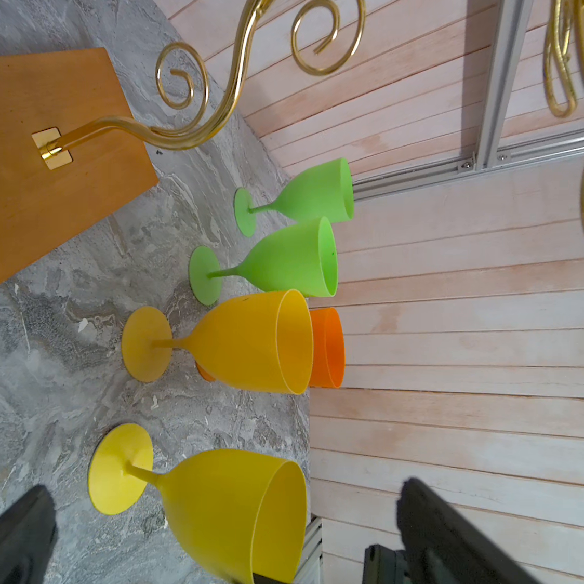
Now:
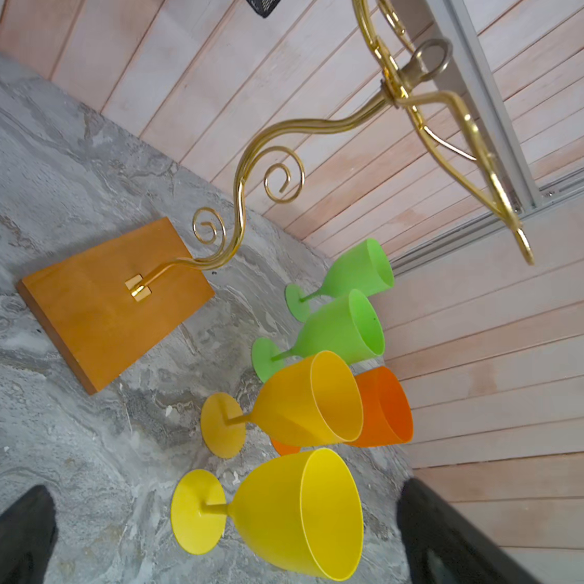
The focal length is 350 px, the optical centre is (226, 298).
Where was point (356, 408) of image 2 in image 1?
[307, 354]
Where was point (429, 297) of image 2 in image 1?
[363, 233]
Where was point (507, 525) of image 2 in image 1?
[372, 439]
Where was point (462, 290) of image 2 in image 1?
[394, 234]
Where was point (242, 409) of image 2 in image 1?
[171, 328]
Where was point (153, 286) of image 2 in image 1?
[75, 151]
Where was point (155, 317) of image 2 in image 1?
[75, 198]
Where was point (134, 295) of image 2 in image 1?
[46, 159]
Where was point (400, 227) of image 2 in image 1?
[361, 152]
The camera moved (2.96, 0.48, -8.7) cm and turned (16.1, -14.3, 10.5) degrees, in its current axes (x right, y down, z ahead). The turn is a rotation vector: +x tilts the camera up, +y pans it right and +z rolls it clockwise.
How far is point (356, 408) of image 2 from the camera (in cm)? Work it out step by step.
In image 1: (307, 354)
Lens distortion: small, but non-square pixels can throw off triangulation
Estimated depth ~ 34.9 cm
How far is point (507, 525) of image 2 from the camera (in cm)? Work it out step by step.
In image 1: (372, 439)
Lens distortion: small, but non-square pixels can throw off triangulation
Estimated depth ~ 65.3 cm
